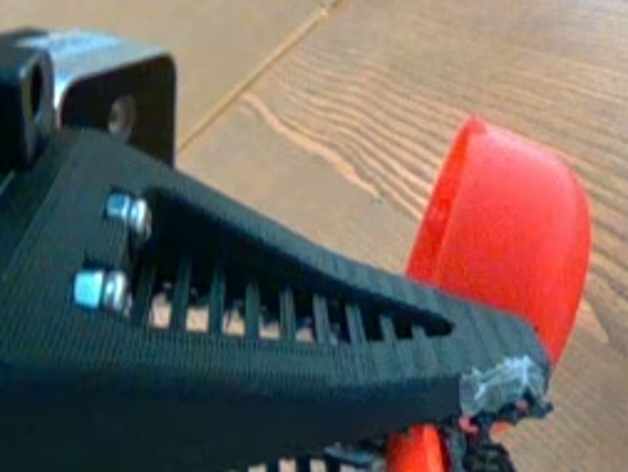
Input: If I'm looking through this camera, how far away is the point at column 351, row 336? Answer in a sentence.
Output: It's roughly 10.8 cm from the lens.
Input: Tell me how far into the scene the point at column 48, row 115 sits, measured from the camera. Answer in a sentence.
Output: Its depth is about 12.3 cm.
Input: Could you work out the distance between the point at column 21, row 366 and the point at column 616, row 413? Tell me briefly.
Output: Roughly 28.4 cm.
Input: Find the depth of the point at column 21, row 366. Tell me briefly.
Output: Roughly 7.7 cm from the viewpoint.
